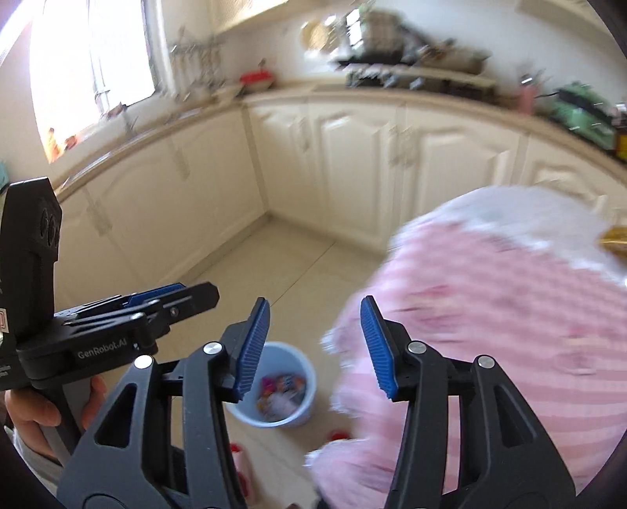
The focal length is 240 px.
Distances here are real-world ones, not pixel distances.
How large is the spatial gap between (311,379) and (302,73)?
166.8 centimetres

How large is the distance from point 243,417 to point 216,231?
963 millimetres

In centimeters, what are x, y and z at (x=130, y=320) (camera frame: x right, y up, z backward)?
(-7.7, -3.3, -7.5)

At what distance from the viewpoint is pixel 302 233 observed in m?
1.398

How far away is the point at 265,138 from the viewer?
1106mm

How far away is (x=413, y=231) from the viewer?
0.234 metres

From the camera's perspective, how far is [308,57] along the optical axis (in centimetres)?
122.9

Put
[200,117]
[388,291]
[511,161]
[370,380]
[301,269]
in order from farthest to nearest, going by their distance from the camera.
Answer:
[301,269] → [200,117] → [511,161] → [388,291] → [370,380]

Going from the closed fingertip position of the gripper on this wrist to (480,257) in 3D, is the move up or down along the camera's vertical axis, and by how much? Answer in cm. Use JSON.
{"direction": "up", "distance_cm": 2.1}

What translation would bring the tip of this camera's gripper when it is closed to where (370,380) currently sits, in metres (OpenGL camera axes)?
(0.034, -0.052, -0.003)

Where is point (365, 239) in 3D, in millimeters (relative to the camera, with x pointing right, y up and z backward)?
(228, 11, -1096)

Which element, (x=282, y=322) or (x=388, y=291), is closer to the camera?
(x=388, y=291)

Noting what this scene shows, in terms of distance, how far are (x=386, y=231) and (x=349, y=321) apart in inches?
29.39

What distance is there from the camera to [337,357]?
31.76 inches

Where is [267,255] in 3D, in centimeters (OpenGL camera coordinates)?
(-25.8, -7.4, -128.6)

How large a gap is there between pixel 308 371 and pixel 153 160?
0.966 meters

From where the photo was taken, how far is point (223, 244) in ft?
4.185

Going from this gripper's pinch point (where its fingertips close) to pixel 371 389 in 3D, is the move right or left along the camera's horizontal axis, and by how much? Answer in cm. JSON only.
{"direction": "right", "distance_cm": 3.4}

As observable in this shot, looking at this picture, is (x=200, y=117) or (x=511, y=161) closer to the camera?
(x=511, y=161)

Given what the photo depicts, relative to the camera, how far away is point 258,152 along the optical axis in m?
1.209

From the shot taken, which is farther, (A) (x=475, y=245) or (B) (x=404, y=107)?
(B) (x=404, y=107)

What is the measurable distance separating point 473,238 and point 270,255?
3.743ft

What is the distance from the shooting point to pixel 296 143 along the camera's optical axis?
3.312 feet

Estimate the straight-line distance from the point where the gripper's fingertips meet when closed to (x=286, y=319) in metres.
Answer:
0.885

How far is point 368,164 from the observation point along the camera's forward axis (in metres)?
0.855

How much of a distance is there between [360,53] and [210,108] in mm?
712

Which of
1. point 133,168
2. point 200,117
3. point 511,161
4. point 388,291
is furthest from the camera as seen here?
point 200,117
